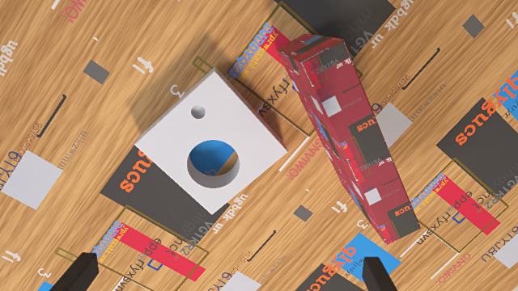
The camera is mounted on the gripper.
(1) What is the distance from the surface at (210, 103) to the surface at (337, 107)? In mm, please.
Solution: 79
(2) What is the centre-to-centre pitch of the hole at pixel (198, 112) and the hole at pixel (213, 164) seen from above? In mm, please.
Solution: 34
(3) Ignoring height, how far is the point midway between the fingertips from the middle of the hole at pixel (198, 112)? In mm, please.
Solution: 41
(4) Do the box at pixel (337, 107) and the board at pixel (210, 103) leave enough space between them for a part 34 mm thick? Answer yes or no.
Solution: no
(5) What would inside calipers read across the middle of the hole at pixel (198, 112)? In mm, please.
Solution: 8
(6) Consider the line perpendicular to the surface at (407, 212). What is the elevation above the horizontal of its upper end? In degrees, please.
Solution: 89
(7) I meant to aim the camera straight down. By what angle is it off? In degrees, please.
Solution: 21
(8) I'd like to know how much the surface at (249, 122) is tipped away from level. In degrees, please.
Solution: 0
